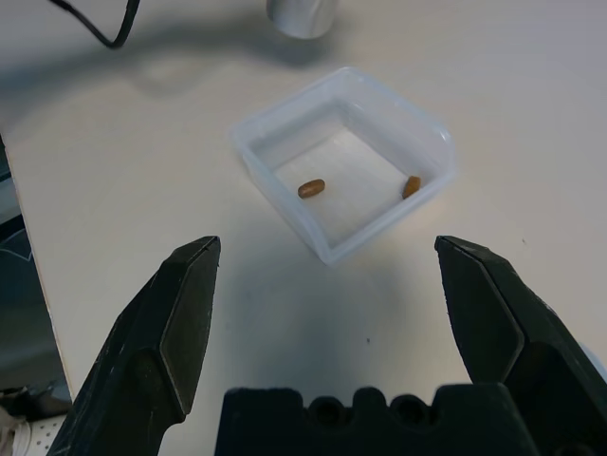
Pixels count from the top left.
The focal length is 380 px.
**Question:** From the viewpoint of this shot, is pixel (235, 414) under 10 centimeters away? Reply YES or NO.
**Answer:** YES.

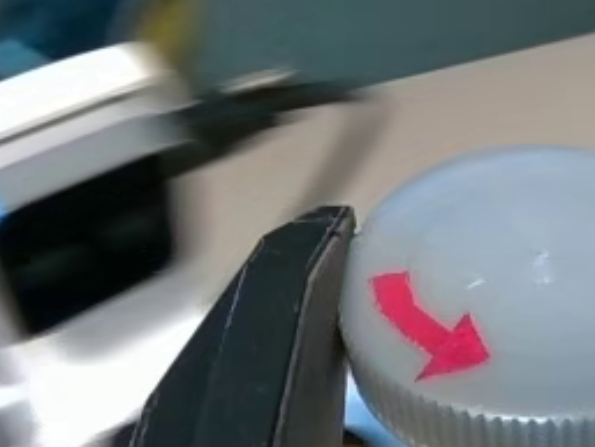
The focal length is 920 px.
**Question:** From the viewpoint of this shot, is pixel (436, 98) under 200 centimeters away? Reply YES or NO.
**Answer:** YES.

